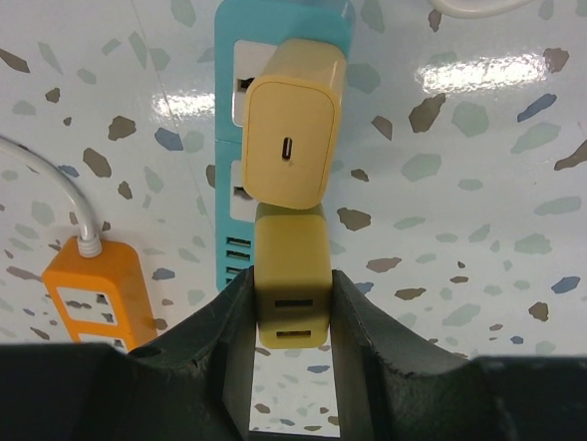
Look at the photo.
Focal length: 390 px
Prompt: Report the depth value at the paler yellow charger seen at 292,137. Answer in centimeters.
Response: 12 centimeters

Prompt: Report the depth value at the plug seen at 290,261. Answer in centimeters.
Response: 13 centimeters

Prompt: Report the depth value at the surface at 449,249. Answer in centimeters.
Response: 22 centimeters

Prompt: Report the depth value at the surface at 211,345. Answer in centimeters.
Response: 8 centimeters

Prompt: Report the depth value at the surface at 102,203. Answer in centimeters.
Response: 24 centimeters

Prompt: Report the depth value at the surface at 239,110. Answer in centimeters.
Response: 16 centimeters

